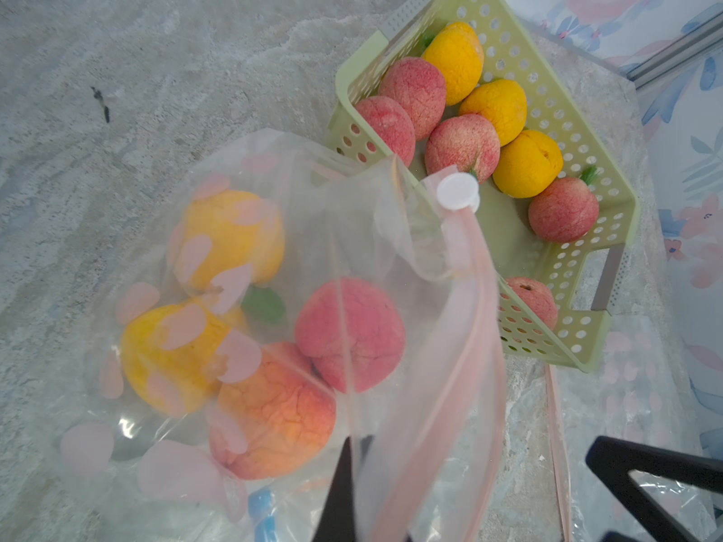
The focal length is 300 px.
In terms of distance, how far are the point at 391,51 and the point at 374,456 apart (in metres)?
0.255

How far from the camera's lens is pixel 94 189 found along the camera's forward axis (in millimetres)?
195

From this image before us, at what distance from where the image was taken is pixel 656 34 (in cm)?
50.9

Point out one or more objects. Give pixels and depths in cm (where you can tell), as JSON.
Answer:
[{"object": "pink zipper strip", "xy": [465, 329]}, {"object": "green perforated basket", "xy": [559, 118], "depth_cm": 31.7}]

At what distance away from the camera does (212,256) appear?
17.6 cm

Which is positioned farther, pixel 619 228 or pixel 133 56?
pixel 619 228

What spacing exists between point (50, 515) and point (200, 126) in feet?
0.791

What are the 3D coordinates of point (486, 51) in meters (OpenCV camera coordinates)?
(0.127, -0.207, 0.310)

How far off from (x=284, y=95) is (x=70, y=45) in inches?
5.46

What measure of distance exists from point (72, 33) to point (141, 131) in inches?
2.73

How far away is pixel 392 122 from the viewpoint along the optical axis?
9.07 inches

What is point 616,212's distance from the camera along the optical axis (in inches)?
13.17

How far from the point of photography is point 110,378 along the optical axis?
7.22 inches

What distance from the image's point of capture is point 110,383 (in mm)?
183

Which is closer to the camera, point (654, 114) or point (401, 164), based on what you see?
point (401, 164)

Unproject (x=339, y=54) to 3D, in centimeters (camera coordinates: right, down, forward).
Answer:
(-2.1, -19.2, 29.2)

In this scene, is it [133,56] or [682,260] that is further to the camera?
[682,260]

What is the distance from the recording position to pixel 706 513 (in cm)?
45.0
